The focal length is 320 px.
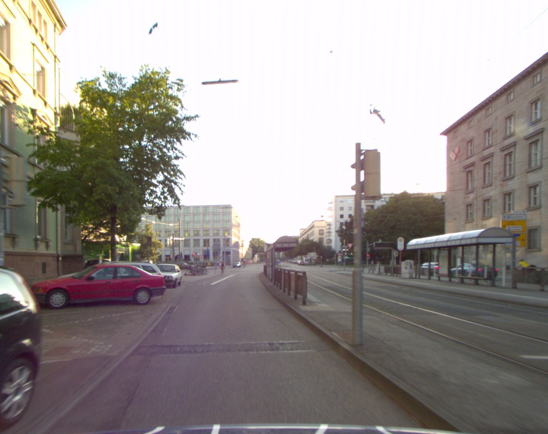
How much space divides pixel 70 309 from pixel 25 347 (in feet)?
25.6

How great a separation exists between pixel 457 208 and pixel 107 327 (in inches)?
2035

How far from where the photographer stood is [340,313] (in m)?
9.27

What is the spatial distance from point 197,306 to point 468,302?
428 inches

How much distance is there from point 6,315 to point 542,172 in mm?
43458

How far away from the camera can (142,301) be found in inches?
397

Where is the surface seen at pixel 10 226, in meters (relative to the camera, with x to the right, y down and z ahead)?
(-12.01, 0.32, 12.63)

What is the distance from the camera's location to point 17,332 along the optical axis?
102 inches

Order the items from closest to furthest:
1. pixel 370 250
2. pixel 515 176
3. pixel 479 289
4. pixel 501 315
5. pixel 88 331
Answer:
pixel 88 331 < pixel 501 315 < pixel 479 289 < pixel 515 176 < pixel 370 250

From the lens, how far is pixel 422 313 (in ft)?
35.1

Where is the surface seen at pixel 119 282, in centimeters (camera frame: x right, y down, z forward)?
(-521, 216, 967)

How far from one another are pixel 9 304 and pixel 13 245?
44.5 ft

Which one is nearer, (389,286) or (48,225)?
(48,225)

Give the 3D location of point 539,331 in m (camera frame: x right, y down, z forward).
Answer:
(5.96, 2.73, 8.25)

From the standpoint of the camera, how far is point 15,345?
8.03 feet

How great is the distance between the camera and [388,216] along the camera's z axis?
83161 mm

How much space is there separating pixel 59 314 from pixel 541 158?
140ft

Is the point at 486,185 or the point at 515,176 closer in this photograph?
the point at 515,176

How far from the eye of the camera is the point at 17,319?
2.60 m

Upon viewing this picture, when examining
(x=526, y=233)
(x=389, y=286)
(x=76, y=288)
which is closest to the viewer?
(x=76, y=288)

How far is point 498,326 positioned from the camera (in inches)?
346

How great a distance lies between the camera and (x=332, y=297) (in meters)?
15.1
